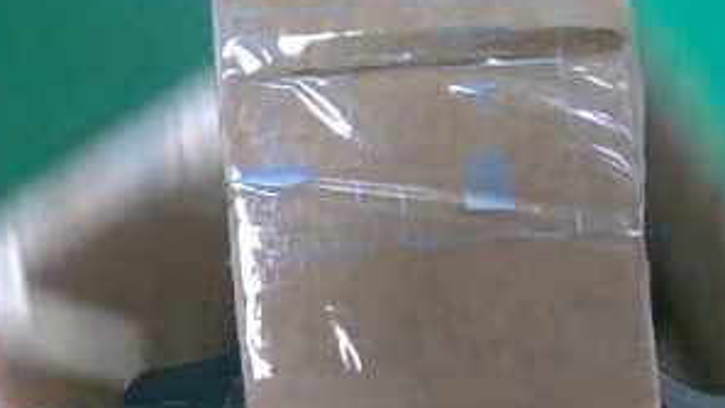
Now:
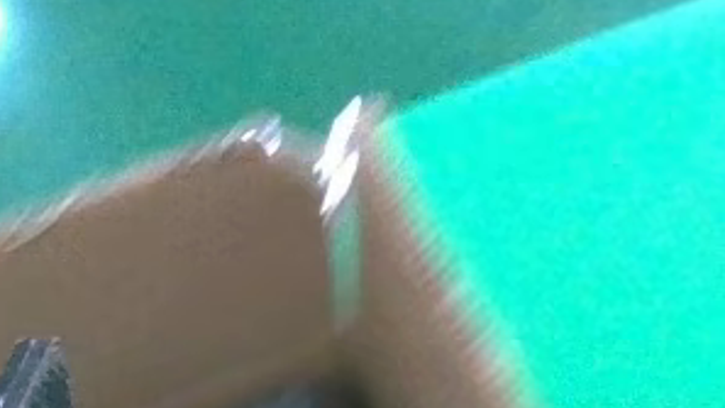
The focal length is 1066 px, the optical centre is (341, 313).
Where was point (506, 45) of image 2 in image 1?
out of view
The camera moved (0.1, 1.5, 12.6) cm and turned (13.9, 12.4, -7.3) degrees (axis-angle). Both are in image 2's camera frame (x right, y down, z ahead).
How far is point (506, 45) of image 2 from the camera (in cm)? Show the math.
Match in image 1: out of view, so can't triangulate
Estimated depth ≈ 51.8 cm
